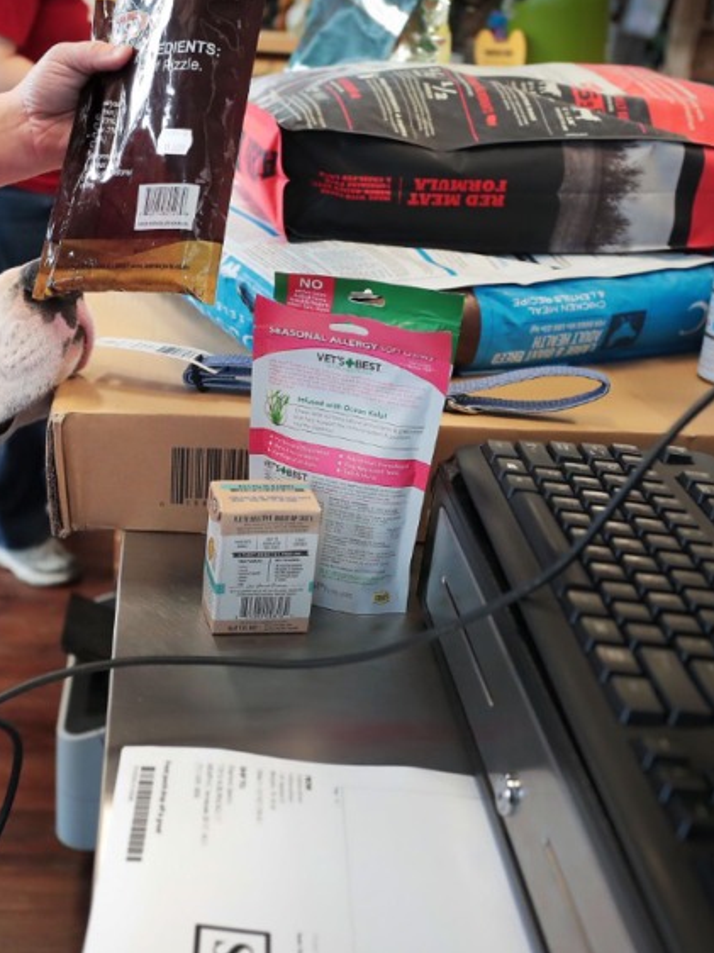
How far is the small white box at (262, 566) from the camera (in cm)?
66.6
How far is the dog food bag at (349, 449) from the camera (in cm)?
67.7
